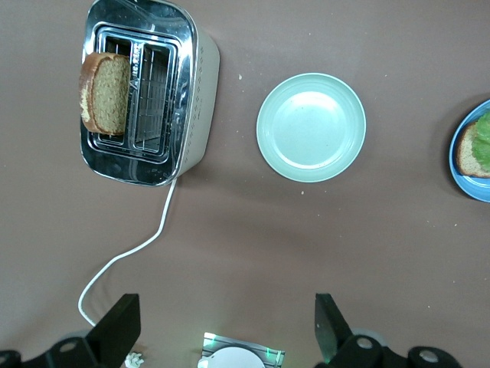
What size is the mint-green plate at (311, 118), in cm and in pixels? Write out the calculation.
Physical size ≈ 19.8 cm
Edge pixels: (311, 73), (311, 182)
Size in the image = 182 - 73 = 109 px
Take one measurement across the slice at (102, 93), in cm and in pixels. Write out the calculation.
Physical size ≈ 9.9 cm
Edge pixels: (99, 132), (106, 53)
Size in the image = √((106 - 99)² + (132 - 53)²) = 79 px
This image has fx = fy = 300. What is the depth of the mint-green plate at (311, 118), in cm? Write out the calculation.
Distance = focal length × physical size / size in the image = 300 × 19.8 / 109 = 54.5 cm
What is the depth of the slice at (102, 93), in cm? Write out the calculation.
Distance = focal length × physical size / size in the image = 300 × 9.9 / 79 = 37.6 cm
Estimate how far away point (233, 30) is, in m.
0.533
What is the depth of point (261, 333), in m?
0.700
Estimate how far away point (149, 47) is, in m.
0.390
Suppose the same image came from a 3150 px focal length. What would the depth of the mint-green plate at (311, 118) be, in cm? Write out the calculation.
Distance = focal length × physical size / size in the image = 3150 × 19.8 / 109 = 572.2 cm
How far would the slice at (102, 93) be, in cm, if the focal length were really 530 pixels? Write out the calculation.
Distance = focal length × physical size / size in the image = 530 × 9.9 / 79 = 66.4 cm
